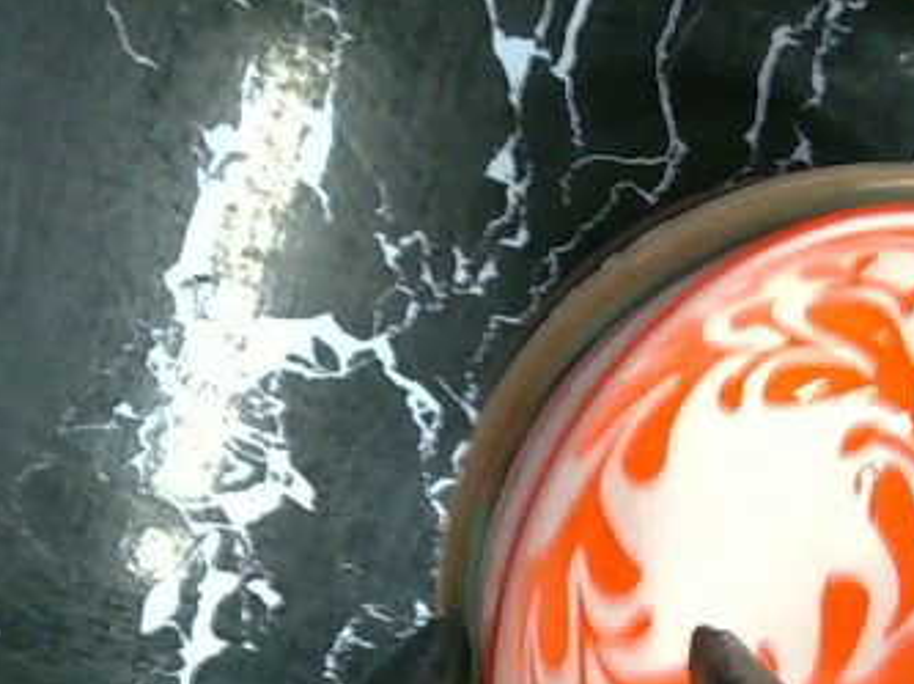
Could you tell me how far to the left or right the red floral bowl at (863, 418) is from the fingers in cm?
Approximately 4.1 centimetres to the right.
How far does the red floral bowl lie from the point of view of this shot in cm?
Around 15.6 centimetres.
